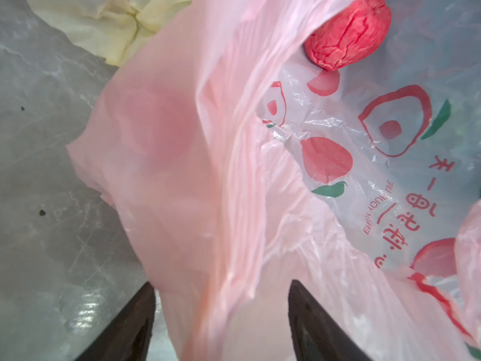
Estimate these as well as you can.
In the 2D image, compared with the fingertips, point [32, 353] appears lower.
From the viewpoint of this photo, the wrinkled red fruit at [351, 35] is 19 cm away.
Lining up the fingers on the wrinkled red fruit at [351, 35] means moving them 12 cm right and 11 cm up.
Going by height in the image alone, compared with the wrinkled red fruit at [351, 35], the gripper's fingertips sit lower.
